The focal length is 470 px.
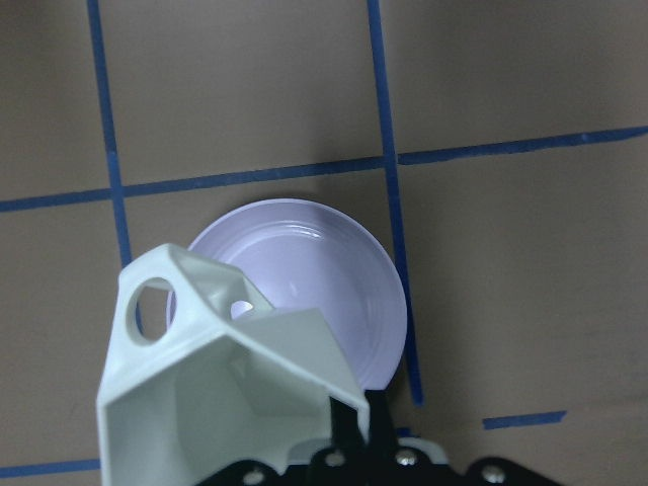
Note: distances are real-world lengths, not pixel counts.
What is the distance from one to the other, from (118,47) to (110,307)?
0.225m

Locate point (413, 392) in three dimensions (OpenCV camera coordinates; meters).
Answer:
(0.075, 0.133, 0.414)

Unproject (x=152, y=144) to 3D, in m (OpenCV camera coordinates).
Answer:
(-0.152, -0.085, 0.404)

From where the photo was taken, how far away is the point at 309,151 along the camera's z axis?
0.402 m

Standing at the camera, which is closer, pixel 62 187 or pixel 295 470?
pixel 295 470

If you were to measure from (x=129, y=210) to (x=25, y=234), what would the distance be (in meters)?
0.095

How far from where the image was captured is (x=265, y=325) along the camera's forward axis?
151 mm

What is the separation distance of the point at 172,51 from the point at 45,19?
0.114 metres

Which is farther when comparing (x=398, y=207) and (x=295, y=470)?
(x=398, y=207)

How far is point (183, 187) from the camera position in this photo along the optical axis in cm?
40.6

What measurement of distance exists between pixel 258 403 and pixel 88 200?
0.287 meters

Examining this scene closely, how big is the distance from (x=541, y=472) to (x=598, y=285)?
175 millimetres

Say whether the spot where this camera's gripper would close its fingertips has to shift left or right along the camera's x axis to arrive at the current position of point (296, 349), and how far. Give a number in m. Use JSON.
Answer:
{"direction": "left", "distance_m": 0.022}

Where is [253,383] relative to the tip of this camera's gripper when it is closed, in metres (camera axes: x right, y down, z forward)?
(-0.045, 0.003, 0.044)

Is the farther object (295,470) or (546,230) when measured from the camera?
(546,230)

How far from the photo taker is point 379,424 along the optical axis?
0.132 meters

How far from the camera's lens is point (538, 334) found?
0.410 metres

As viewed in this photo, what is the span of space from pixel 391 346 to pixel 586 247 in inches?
7.49

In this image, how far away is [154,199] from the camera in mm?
407

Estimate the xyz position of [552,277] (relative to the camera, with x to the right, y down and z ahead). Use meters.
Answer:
(0.195, 0.031, 0.407)

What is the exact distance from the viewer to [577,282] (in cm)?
40.7

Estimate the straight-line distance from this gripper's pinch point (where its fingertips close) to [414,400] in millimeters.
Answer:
275

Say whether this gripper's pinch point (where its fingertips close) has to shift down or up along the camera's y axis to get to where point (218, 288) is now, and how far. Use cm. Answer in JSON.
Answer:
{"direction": "up", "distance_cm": 3.9}

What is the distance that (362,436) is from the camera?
12.6 centimetres

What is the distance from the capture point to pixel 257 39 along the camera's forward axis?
0.397 m
